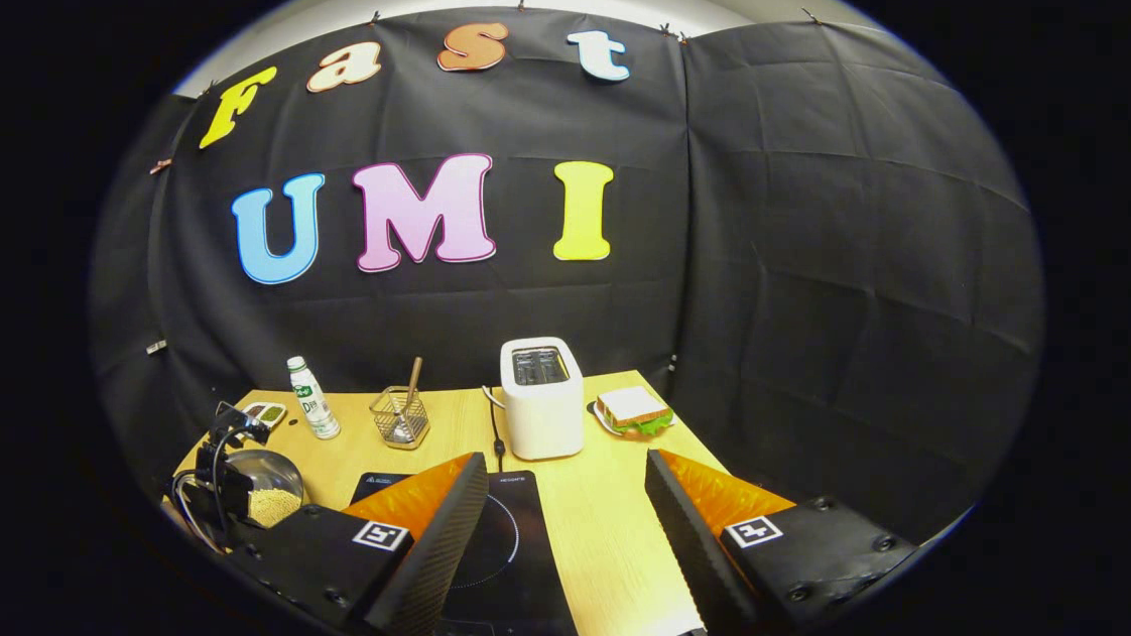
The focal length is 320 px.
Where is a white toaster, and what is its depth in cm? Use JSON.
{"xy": [538, 364], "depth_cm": 54.9}
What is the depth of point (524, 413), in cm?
45.9
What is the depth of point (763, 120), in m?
0.68
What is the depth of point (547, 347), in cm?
62.9
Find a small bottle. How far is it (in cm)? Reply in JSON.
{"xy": [309, 394], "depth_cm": 47.1}
